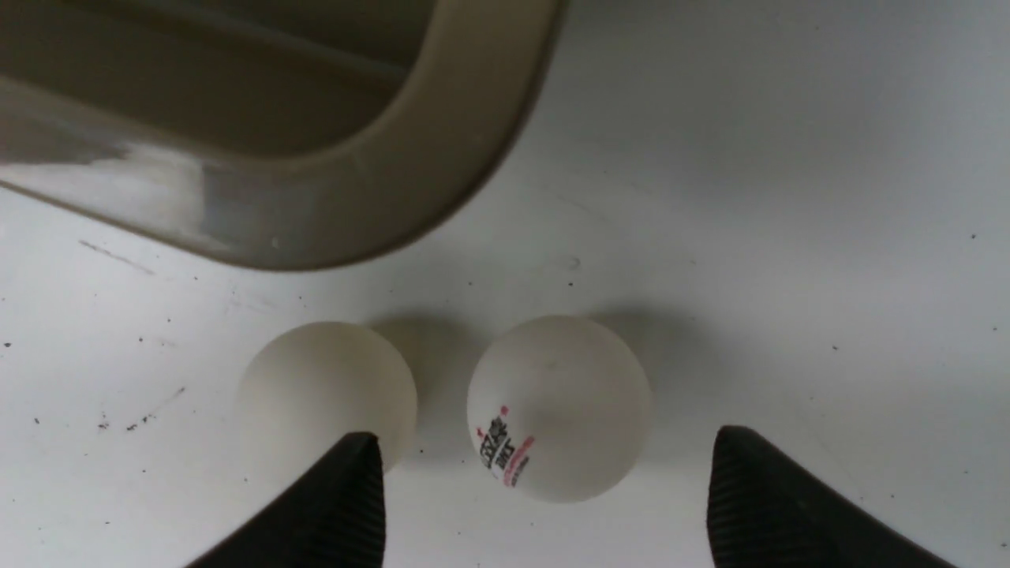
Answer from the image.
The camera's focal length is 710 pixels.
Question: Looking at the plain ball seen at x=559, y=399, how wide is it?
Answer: A gripper closing on the plain ball seen at x=559, y=399 needs an opening of about 0.038 m.

